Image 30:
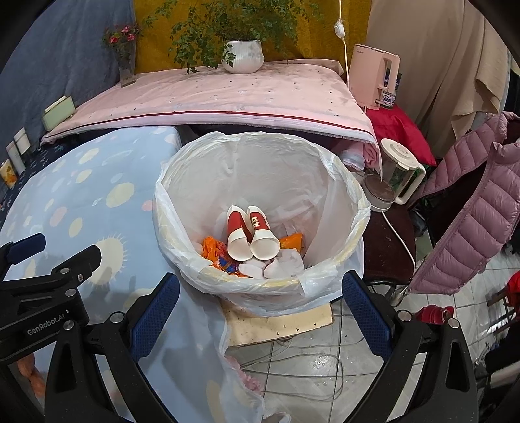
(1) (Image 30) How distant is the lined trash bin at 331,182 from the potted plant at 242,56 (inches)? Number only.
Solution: 24.4
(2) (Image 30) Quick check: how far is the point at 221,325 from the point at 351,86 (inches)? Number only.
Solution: 31.9
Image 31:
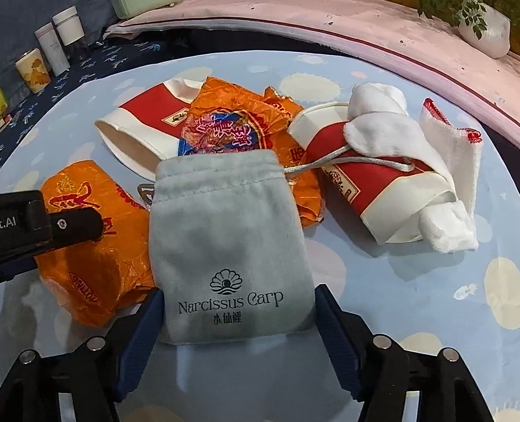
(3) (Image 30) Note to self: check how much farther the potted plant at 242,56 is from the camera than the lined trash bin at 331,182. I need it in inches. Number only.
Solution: 10.7
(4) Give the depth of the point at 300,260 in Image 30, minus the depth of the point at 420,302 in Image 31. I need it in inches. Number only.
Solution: 8.6
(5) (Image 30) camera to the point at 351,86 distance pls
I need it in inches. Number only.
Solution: 21.9
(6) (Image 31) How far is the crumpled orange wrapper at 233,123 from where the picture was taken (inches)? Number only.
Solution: 6.2
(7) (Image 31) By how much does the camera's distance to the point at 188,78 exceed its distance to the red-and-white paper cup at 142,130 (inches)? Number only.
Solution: 4.4
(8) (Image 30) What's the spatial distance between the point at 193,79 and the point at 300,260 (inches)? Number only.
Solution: 27.8
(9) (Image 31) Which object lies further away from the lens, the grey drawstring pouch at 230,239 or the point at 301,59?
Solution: point at 301,59
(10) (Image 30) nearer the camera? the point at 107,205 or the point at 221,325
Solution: point at 107,205
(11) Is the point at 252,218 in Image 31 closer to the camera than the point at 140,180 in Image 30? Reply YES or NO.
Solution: YES
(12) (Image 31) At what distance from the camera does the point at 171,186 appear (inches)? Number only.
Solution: 4.9
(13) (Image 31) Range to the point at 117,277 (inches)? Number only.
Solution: 4.3
